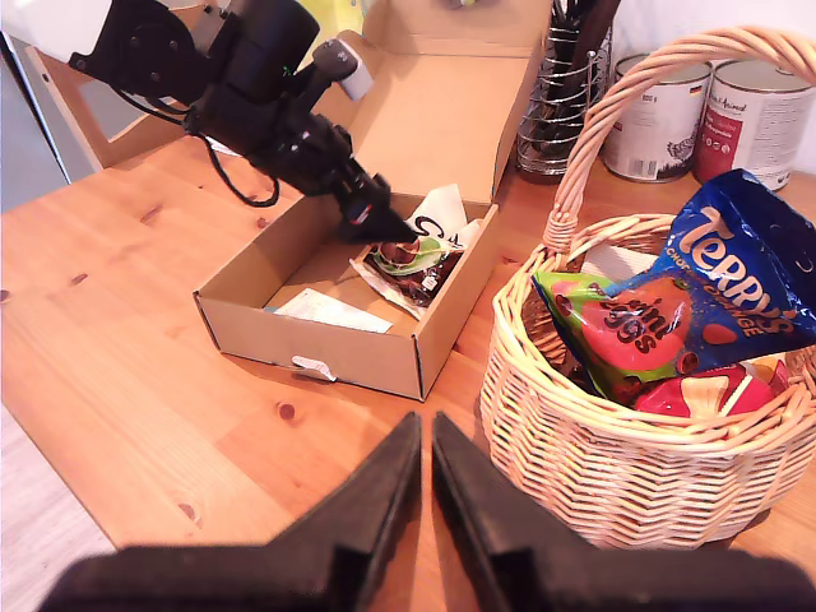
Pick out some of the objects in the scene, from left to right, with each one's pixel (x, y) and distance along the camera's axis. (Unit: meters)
- white paper: [311, 305], 0.543 m
- brown white snack bag: [409, 276], 0.519 m
- open cardboard box: [445, 103], 0.619 m
- wire utensil holder: [552, 123], 0.668 m
- wicker basket: [617, 474], 0.274 m
- white paper: [617, 264], 0.390 m
- metal can: [654, 140], 0.639 m
- red candy package: [738, 388], 0.289 m
- blue Terry's chocolate bag: [745, 260], 0.269 m
- metal can: [756, 114], 0.582 m

